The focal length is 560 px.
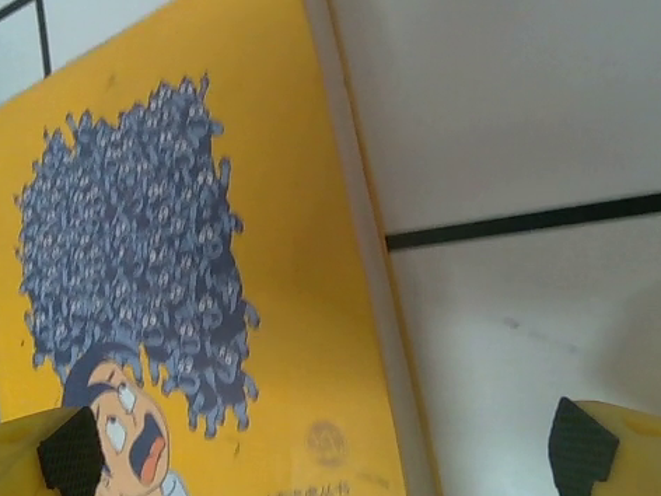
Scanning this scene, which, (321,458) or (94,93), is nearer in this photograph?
(321,458)

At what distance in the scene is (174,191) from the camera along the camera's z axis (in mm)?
134

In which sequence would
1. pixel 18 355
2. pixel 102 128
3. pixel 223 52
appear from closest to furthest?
1. pixel 223 52
2. pixel 102 128
3. pixel 18 355

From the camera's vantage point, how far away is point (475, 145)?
113 mm

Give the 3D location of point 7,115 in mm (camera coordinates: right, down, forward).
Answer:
(-99, -41, 165)

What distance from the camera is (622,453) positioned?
0.074m

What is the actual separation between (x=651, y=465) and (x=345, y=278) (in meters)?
0.061

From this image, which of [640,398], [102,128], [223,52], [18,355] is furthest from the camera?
[18,355]

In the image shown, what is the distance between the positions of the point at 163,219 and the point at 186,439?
0.181 ft

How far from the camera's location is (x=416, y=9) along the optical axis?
4.61 inches

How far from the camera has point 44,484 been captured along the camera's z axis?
0.076 meters

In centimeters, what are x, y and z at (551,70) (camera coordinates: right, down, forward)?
(4.2, -3.4, 10.6)

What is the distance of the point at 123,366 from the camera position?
5.82 inches

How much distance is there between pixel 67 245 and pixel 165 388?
5.2 cm

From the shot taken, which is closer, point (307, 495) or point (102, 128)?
point (307, 495)

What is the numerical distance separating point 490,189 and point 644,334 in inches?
1.50

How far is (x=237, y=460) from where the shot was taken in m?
0.130

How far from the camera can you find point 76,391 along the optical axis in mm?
159

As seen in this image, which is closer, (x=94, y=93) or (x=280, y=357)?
(x=280, y=357)

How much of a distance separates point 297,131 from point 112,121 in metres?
0.057

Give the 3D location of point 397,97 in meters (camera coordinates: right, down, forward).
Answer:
(0.015, -0.033, 0.121)

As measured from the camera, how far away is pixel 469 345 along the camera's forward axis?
11.7 cm

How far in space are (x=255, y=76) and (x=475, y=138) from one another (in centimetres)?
4.9
